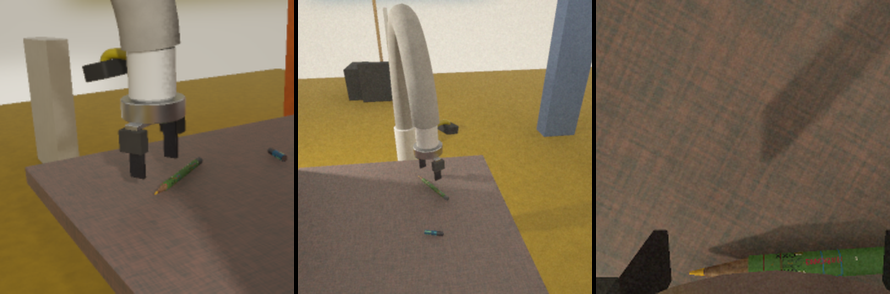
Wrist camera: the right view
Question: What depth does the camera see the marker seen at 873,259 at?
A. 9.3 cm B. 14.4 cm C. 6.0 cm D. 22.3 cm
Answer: B

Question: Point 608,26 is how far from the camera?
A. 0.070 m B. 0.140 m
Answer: B

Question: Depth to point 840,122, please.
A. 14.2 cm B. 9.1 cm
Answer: A

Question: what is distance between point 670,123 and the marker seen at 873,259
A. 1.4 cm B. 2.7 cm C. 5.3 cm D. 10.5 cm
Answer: D

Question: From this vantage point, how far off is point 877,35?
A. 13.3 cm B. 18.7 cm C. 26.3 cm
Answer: A

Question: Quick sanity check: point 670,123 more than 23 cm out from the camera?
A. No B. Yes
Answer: A

